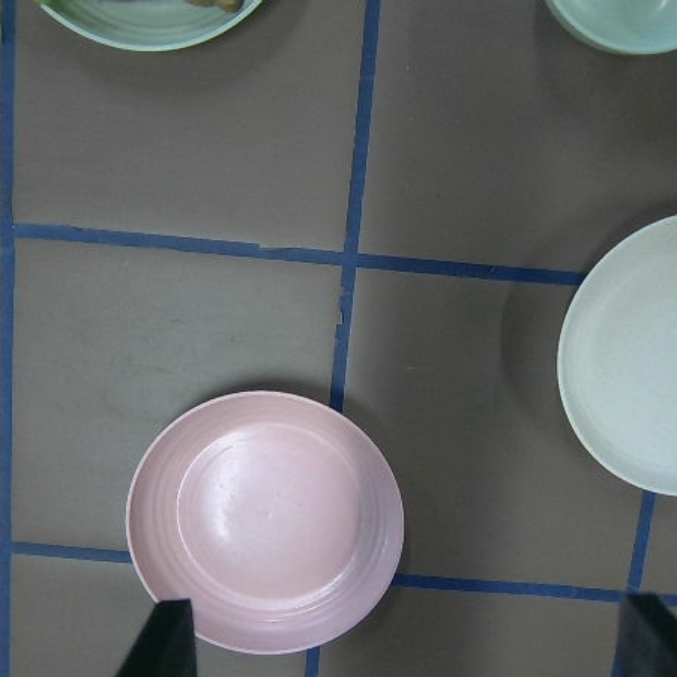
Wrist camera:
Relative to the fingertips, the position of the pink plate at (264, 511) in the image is higher.
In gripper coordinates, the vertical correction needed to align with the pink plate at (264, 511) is 9 cm down.
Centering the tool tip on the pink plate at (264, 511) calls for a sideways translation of 8 cm left.
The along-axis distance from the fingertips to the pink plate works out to 35 cm.
